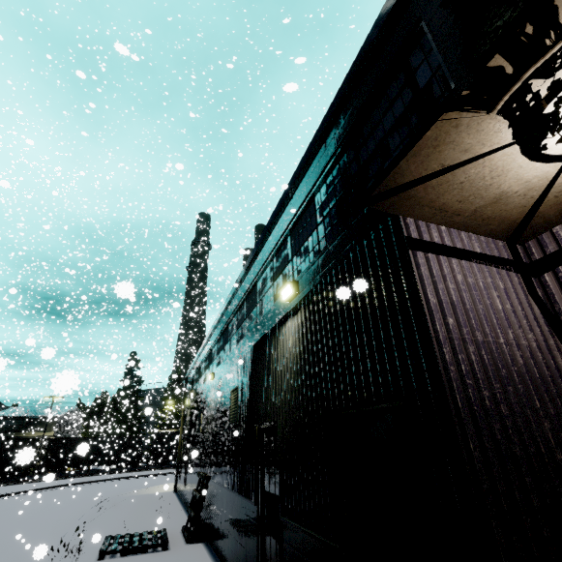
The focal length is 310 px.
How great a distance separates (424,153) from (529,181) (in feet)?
4.15

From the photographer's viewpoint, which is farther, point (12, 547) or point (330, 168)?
point (12, 547)

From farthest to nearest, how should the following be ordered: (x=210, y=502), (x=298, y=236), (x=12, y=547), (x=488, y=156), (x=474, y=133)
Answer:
(x=12, y=547) > (x=210, y=502) > (x=298, y=236) > (x=488, y=156) > (x=474, y=133)

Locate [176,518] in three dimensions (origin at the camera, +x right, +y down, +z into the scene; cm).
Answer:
(-462, 1054, 1367)

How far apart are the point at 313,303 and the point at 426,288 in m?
2.31

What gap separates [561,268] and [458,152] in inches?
87.7

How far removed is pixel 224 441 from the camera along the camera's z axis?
9.91 metres

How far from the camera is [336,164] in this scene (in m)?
5.43

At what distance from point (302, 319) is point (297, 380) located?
3.48 feet

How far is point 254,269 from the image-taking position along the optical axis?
921cm

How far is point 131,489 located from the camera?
25547 mm

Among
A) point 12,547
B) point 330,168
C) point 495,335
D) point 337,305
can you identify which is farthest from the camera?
point 12,547

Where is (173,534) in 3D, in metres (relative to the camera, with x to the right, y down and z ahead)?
(-3.93, 9.28, 11.30)

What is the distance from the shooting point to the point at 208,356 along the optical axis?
54.9ft

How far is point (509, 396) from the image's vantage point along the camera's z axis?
2.84 meters

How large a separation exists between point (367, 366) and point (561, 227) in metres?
2.87

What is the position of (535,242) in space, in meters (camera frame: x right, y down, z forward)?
(3.26, -0.50, 3.97)

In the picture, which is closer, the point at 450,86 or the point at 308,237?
the point at 450,86

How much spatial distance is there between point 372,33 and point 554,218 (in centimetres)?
336

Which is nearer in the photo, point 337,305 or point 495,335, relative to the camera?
point 495,335

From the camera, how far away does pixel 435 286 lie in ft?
10.3

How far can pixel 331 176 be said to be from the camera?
5555 mm

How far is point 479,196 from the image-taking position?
3.24 meters
